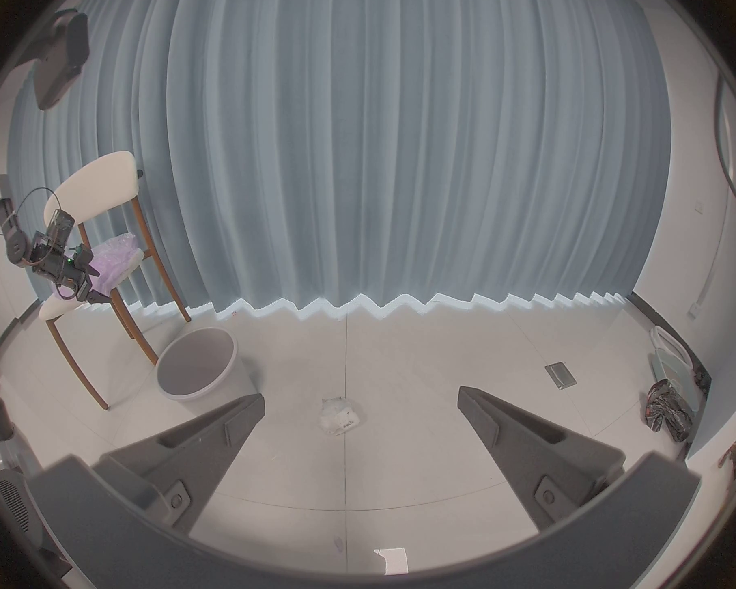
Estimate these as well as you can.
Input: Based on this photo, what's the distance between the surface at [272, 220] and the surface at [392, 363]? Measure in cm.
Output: 67.7
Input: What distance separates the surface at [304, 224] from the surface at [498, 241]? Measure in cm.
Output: 78.6
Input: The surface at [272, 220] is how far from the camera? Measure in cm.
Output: 71.5
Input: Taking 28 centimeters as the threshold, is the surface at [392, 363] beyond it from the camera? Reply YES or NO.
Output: YES
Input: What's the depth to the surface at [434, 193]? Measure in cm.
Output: 67.7
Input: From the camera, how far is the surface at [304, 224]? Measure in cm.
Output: 74.7
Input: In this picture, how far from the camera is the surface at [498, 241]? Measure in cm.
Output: 77.8
